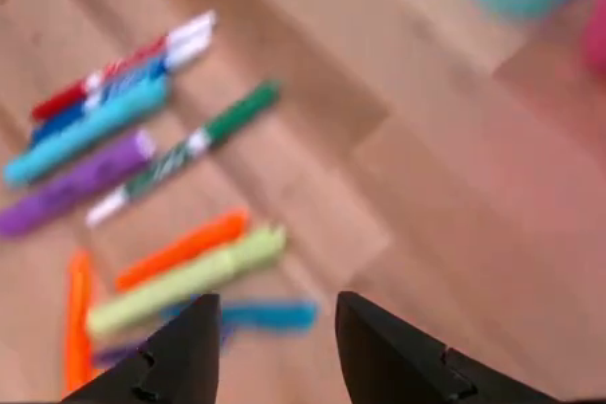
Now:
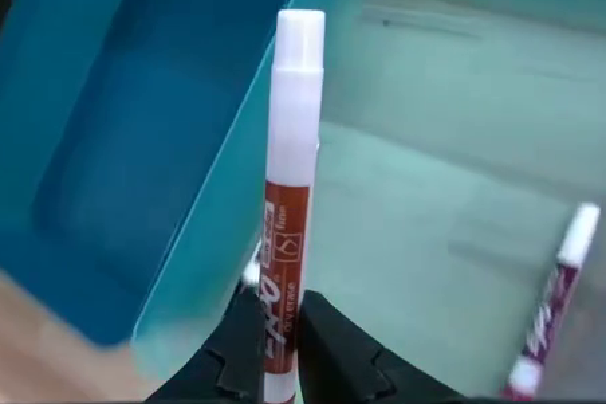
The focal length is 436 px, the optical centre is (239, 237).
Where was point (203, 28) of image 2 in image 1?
out of view
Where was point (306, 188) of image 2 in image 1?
moved
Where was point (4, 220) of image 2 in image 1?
out of view
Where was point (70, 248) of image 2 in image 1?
out of view
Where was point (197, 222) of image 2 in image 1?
out of view
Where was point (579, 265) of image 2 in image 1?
out of view
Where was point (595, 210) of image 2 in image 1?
out of view
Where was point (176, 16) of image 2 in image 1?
out of view
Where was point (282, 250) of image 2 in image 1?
moved
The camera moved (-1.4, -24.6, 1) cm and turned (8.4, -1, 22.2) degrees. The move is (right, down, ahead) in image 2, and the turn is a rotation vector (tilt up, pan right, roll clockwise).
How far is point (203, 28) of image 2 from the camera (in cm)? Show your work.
In image 1: out of view, so can't triangulate
Depth: about 29.7 cm
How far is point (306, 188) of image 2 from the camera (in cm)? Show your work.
In image 1: it moved, so can't triangulate
Depth: about 8.0 cm
